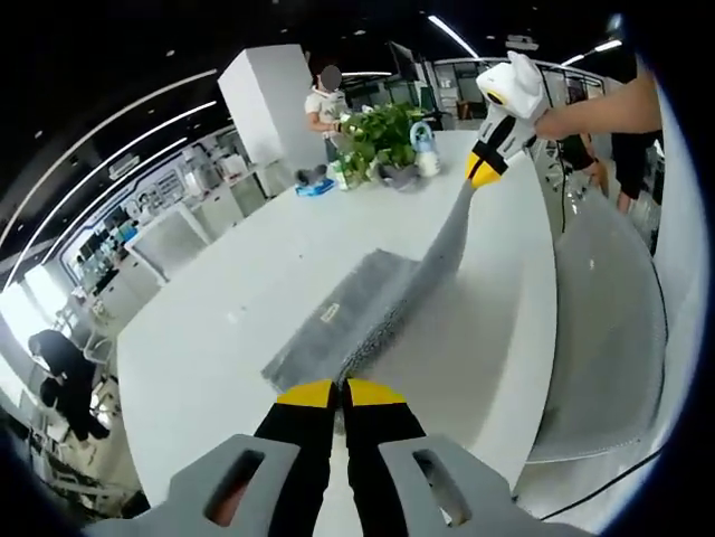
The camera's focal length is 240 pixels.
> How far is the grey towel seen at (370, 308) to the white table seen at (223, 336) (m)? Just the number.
0.327
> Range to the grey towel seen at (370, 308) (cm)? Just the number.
40.0
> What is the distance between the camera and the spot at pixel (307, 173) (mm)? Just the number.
1017
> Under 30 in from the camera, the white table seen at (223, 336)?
yep
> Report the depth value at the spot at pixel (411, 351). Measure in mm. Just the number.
317
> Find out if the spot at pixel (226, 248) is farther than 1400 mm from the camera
nope
